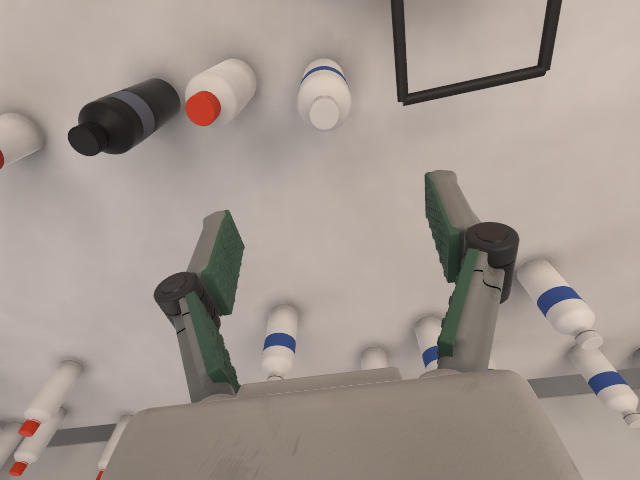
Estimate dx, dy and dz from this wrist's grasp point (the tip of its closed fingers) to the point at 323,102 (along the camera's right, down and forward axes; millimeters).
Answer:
(-1, -113, 132)

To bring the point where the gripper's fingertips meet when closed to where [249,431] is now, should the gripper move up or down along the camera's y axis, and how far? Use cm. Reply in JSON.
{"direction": "down", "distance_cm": 4.3}

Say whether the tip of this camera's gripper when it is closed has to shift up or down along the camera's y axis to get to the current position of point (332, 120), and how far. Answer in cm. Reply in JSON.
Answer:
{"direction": "up", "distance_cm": 10.0}

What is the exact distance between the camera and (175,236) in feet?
1.910

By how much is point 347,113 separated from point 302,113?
0.150 ft

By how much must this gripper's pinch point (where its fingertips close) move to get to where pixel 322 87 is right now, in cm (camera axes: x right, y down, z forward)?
(-0.2, -13.6, 15.2)

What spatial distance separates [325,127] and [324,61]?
0.141m

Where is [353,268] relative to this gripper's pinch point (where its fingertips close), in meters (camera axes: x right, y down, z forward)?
(0.060, 0.065, 0.465)

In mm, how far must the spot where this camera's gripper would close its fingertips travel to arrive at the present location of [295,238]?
428

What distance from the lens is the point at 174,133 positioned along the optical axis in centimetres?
47.6

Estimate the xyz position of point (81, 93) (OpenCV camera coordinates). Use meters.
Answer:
(-0.327, -0.201, 0.445)

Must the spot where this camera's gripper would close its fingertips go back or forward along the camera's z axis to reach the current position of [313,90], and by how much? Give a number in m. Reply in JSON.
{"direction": "forward", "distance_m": 0.154}

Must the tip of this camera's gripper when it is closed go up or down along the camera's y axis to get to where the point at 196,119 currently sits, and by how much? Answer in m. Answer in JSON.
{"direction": "up", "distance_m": 0.105}

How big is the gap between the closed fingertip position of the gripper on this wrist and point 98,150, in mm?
270

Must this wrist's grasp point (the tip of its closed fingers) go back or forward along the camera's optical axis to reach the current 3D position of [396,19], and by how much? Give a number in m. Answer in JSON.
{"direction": "forward", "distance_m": 0.150}

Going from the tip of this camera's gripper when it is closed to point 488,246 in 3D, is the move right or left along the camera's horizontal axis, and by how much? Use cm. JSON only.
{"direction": "right", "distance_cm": 4.8}

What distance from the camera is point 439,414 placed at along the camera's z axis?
5.2 cm

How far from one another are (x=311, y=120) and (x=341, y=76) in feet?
0.256

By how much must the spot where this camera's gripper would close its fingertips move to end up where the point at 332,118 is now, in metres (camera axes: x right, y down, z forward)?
(0.008, -0.102, 0.140)

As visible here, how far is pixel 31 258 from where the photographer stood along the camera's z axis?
61.3cm
